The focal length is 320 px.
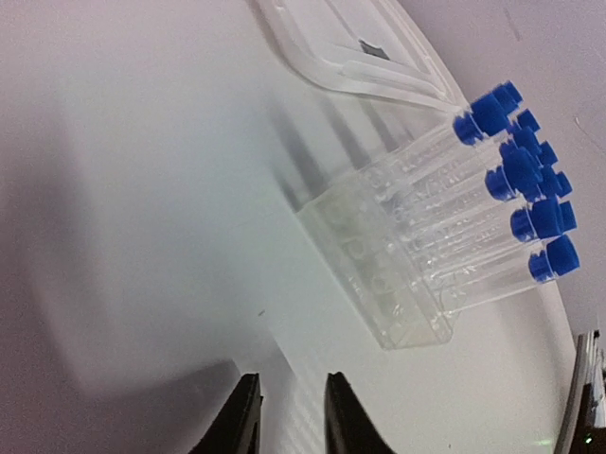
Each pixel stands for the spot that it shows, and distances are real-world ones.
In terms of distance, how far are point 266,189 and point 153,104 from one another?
60mm

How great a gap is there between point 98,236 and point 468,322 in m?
0.20

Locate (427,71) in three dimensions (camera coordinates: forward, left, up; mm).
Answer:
(279, -133, 150)

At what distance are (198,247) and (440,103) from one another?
25.6 centimetres

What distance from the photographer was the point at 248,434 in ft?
0.23

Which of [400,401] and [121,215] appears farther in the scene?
[400,401]

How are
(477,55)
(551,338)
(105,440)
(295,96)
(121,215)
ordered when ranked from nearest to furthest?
1. (105,440)
2. (121,215)
3. (295,96)
4. (551,338)
5. (477,55)

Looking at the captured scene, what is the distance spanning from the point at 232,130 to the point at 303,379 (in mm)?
105

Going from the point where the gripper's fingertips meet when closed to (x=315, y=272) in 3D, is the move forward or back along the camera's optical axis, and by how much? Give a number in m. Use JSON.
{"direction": "forward", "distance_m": 0.036}

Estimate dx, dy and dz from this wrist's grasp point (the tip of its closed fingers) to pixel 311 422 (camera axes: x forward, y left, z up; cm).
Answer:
(1.0, -0.7, -2.1)

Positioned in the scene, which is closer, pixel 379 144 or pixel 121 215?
pixel 121 215

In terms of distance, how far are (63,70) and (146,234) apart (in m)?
0.08

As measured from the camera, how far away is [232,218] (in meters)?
0.12

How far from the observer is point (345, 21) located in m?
0.24

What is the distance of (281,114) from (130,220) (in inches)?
3.56

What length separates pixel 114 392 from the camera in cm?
7.5

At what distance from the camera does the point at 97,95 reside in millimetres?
106

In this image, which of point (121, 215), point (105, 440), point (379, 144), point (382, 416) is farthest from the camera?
point (379, 144)

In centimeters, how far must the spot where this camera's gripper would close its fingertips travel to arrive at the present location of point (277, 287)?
3.8

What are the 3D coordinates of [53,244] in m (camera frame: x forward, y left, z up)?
(0.081, 0.075, -0.007)

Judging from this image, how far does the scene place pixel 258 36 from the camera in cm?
17.0

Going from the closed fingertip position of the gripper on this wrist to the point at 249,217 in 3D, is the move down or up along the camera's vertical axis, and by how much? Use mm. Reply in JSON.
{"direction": "up", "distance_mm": 54}

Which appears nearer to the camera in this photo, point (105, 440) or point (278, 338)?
point (105, 440)

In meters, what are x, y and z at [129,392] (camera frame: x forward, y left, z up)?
(0.078, 0.049, -0.051)

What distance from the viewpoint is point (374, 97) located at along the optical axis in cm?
20.9

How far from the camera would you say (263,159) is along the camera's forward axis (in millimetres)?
137

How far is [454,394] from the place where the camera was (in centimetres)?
14.6
